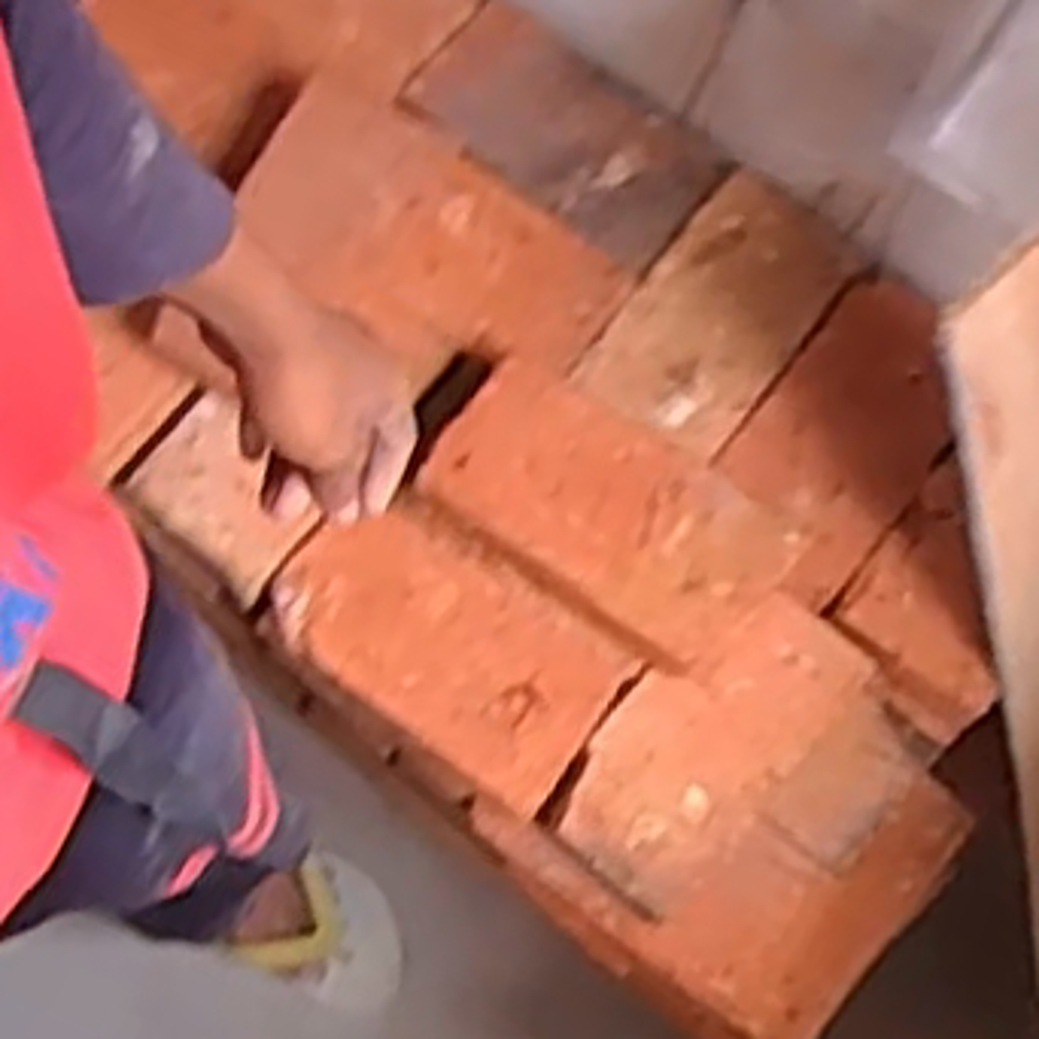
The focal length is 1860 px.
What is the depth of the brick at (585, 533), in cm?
104.8
